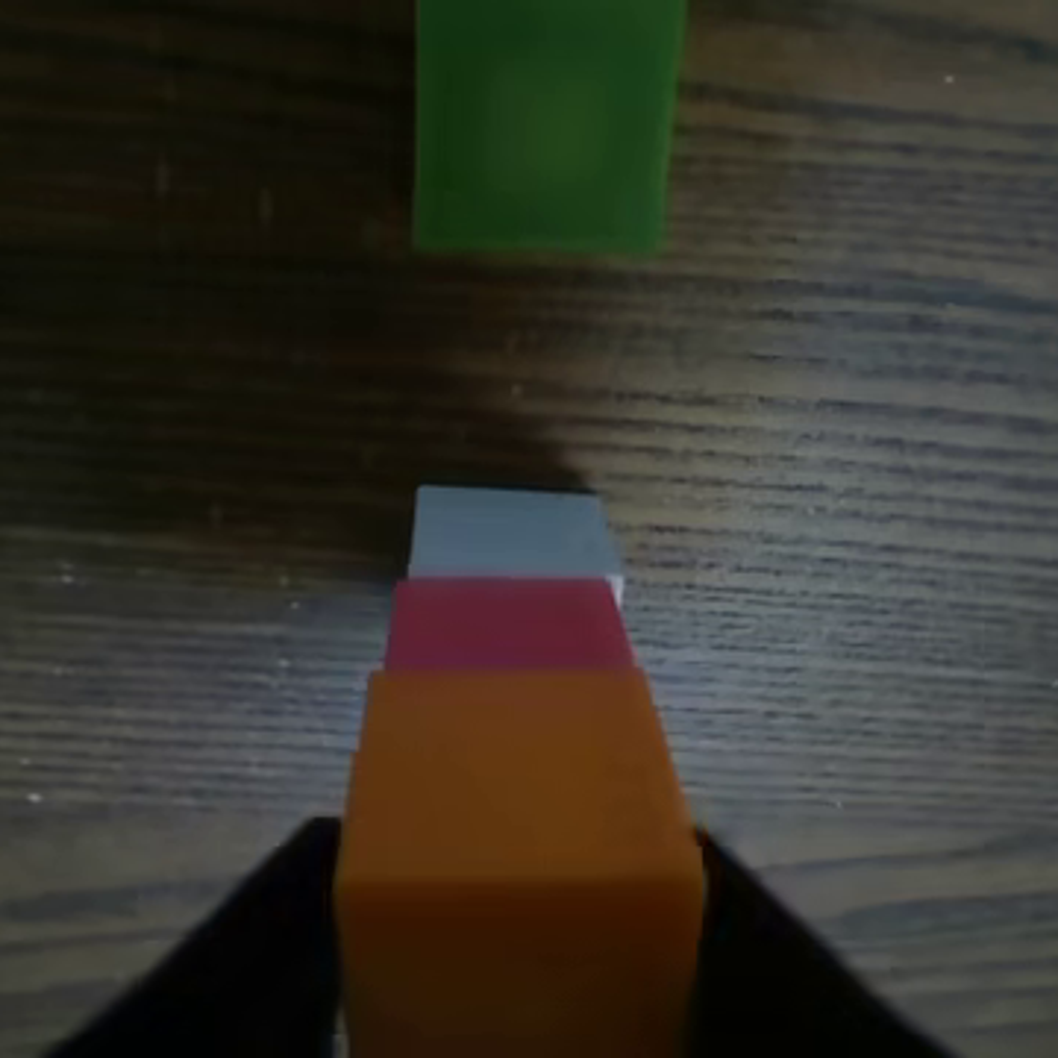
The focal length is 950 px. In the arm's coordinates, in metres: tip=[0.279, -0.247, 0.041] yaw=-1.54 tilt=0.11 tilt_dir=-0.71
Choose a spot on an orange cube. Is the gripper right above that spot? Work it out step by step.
Orange cube: pixel (518, 856)
Spot straight below the gripper: (480, 639)
Gap right in the image ≈ 0.000 m
Gap up in the image ≈ 0.022 m (measured in the arm's xy plane; from this camera angle, the point appears below the landing spot)
Image right, in the arm's axes = (cos(yaw), sin(yaw)) = (cos(-1.54), sin(-1.54)) = (0.031, -1.000)
Image up, in the arm's axes = (-sin(yaw), cos(yaw)) = (1.000, 0.031)
Move = gap right × image right + gap up × image up = 0.000 × (0.031, -1.000) + 0.022 × (1.000, 0.031) = (0.022, 0.001) m
Goal = tip + move = (0.279, -0.247) + (0.022, 0.001) = (0.301, -0.246) m
Distance to move = √(0.022² + 0.001²) = 0.022 m
Lined up (within 0.02 m)? 0.022 ≥ 0.02, so no
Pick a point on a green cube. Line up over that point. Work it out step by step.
Green cube: pixel (545, 72)
Spot straight below the gripper: (480, 639)
Gap right in the image ≈ 0.004 m
Gap up in the image ≈ 0.077 m
Image right, in the arm's axes = (cos(yaw), sin(yaw)) = (cos(-1.54), sin(-1.54)) = (0.031, -1.000)
Image up, in the arm's axes = (-sin(yaw), cos(yaw)) = (1.000, 0.031)
Move = gap right × image right + gap up × image up = 0.004 × (0.031, -1.000) + 0.077 × (1.000, 0.031) = (0.077, -0.002) m
Goal = tip + move = (0.279, -0.247) + (0.077, -0.002) = (0.356, -0.249) m
Distance to move = √(0.077² + (-0.002)²) = 0.077 m
Lined up to begin with (within 0.02 m)? 0.077 ≥ 0.02, so no
